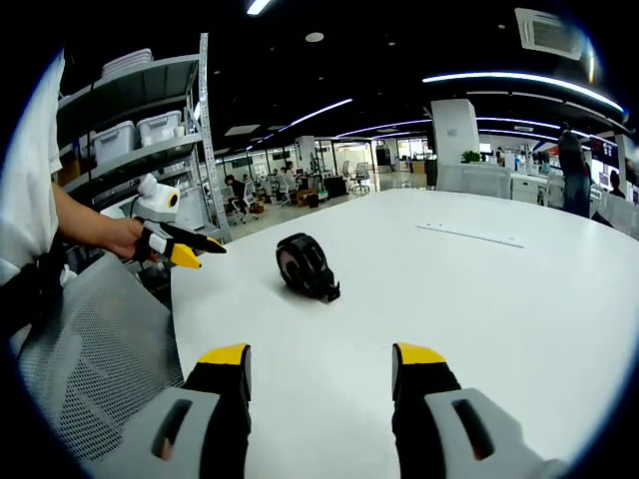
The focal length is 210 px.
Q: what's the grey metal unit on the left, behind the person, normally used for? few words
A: storing bins and equipment
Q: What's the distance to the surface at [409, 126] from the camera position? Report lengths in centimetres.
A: Around 454.7 centimeters.
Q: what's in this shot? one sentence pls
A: A gripper's view of a white table with a black tape measure and a thin white strip on it, a person at the left holding a yellow-tipped gripper, and an open-plan office behind.
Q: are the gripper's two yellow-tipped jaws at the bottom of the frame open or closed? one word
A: Open
